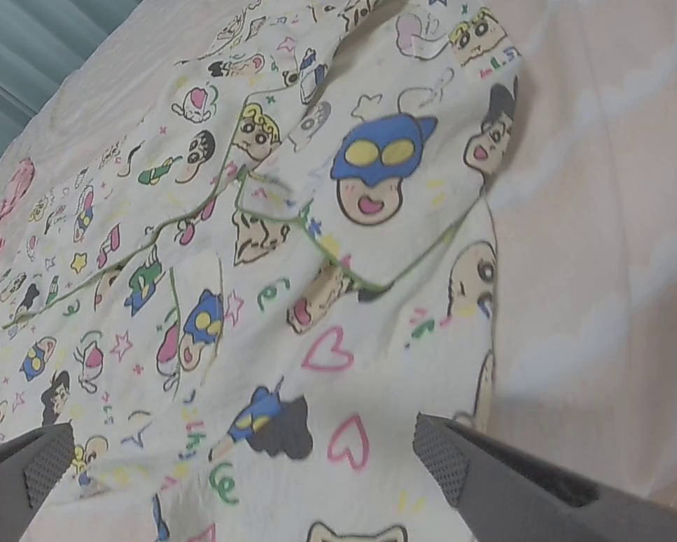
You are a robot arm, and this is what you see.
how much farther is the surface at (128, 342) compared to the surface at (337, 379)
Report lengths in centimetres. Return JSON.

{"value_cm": 6.7}

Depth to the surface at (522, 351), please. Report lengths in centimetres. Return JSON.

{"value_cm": 14.0}

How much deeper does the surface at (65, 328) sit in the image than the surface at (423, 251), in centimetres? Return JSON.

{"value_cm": 10.8}

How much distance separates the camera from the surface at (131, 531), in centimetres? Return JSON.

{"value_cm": 16.7}

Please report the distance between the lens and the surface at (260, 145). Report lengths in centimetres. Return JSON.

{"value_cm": 24.9}

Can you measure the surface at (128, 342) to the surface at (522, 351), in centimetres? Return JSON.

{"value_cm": 23.9}

